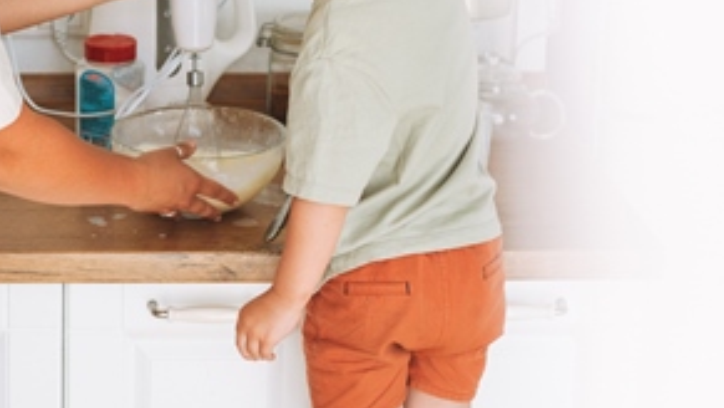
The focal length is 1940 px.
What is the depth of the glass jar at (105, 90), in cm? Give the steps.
Edges: (114, 33), (106, 147)
Real span ≈ 14.1 cm
Span in the image = √((114 − 106)² + (147 − 33)²) = 114 px
Depth = focal length × real span ÷ span in the image = 1940 × 14.1 ÷ 114 = 239.9 cm
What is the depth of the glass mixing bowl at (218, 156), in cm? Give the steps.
Edges: (118, 118), (268, 184)
Real span ≈ 19.1 cm
Span in the image = √((268 − 118)² + (184 − 118)²) = 164 px
Depth = focal length × real span ÷ span in the image = 1940 × 19.1 ÷ 164 = 225.9 cm
